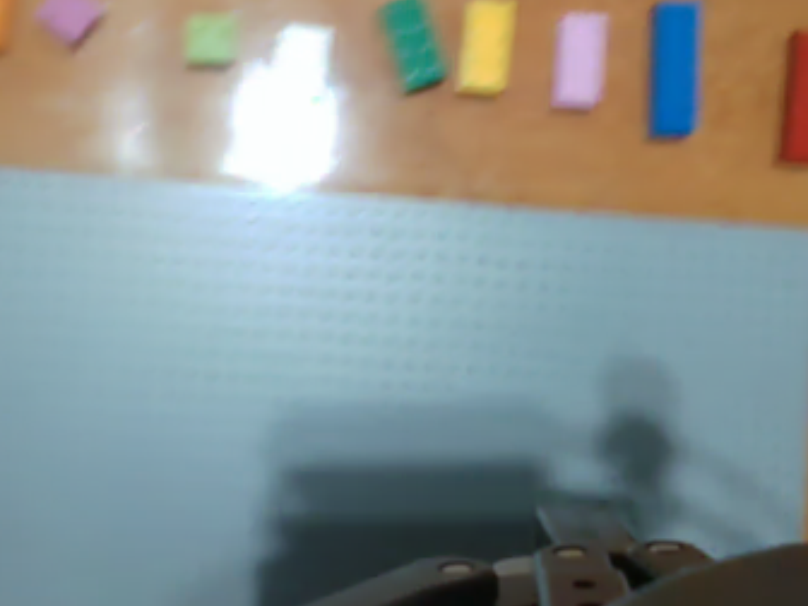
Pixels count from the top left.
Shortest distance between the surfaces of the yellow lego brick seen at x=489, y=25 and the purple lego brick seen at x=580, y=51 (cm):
1.6 centimetres
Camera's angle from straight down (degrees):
6 deg
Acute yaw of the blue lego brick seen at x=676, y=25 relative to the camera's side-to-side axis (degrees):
87 deg
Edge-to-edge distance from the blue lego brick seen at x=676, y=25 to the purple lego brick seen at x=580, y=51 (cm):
1.7 centimetres
